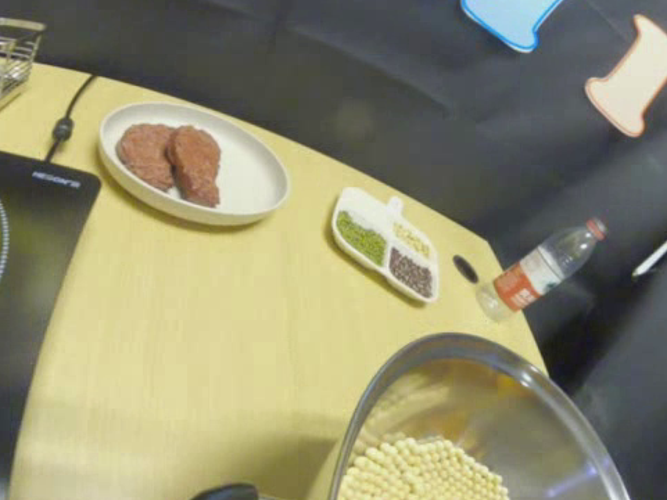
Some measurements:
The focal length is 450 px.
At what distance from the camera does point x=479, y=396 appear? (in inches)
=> Looks like 9 in.
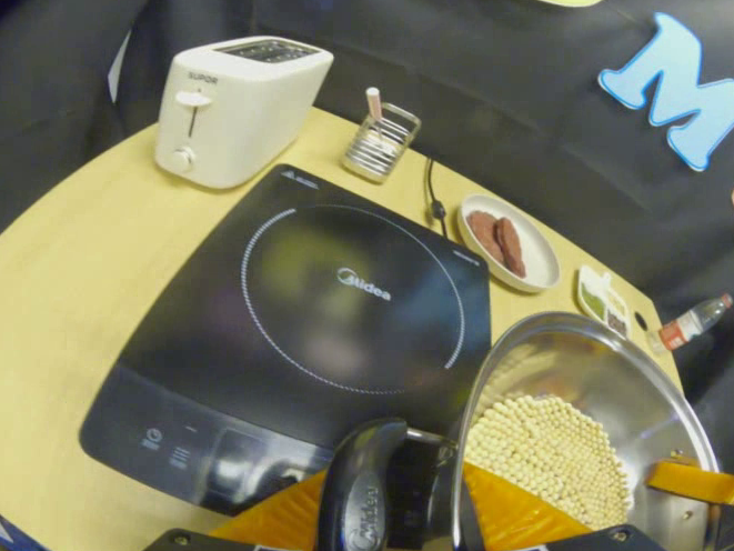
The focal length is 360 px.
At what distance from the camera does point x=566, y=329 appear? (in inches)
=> Looks like 8 in.
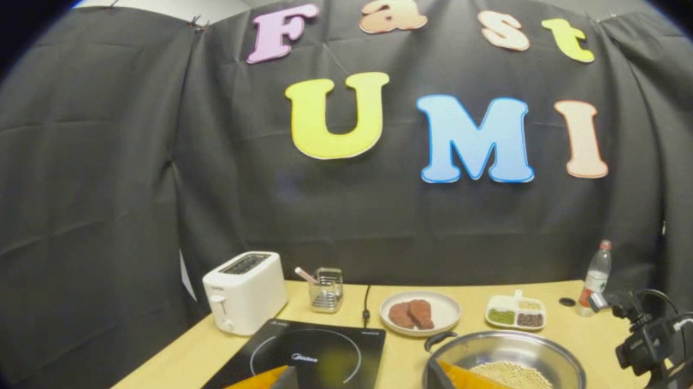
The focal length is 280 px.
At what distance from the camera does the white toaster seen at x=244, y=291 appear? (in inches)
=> Looks like 22 in.
